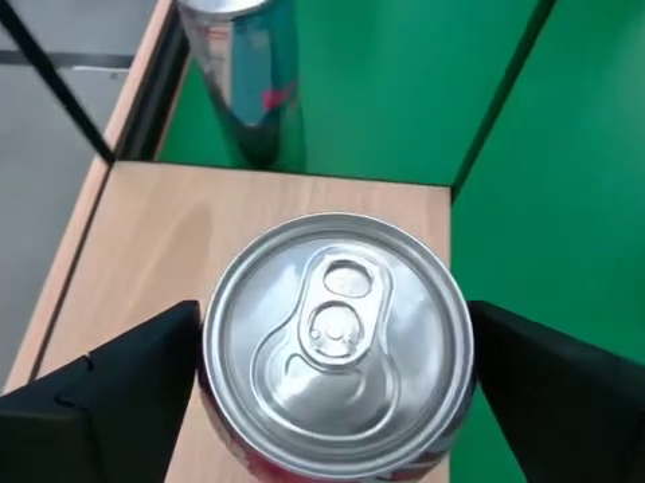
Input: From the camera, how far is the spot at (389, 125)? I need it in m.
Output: roughly 0.314 m
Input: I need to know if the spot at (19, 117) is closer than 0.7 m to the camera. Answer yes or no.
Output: no
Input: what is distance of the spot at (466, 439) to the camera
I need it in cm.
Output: roughly 23.0 cm
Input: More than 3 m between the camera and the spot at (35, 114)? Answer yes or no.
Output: no
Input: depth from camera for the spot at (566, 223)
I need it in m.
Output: roughly 0.284 m
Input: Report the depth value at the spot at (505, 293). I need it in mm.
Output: roughly 265 mm
